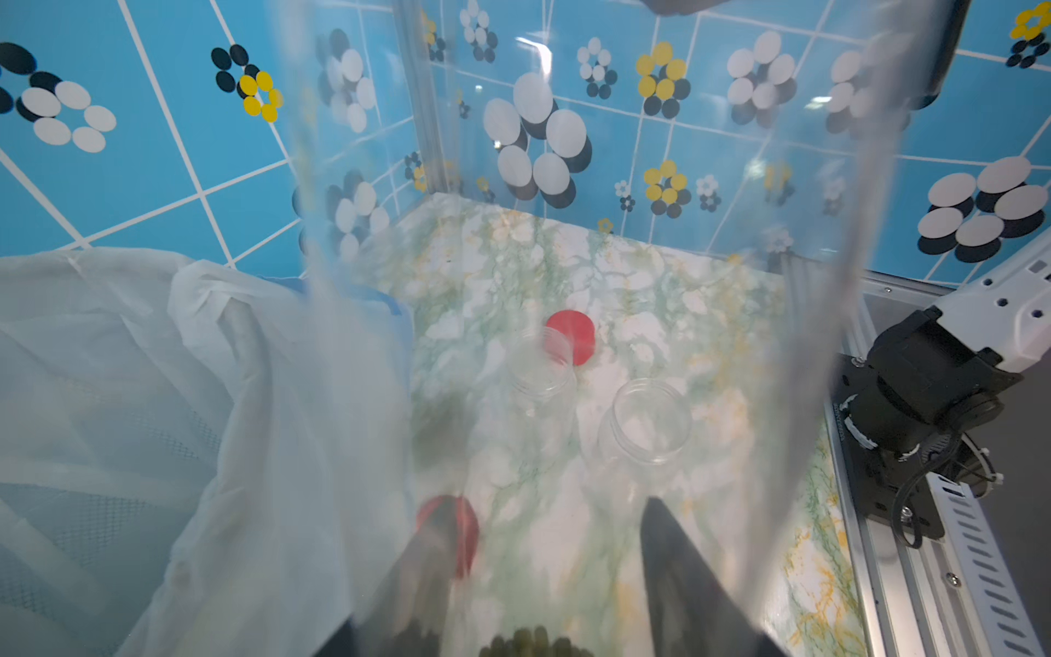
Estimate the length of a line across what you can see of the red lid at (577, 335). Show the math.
Physical size ~ 7.9 cm
Edges: (560, 311), (592, 355)
Apparent size = sqrt((592 - 560)**2 + (355 - 311)**2) = 54 px
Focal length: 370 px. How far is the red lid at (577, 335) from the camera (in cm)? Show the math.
Depth = focal length * physical size / apparent size = 370 * 7.9 / 54 = 54.1 cm
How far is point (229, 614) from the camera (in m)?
0.10
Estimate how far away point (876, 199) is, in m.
0.55
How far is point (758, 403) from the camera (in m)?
0.46
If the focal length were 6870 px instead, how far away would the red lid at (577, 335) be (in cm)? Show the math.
Depth = focal length * physical size / apparent size = 6870 * 7.9 / 54 = 1005.1 cm
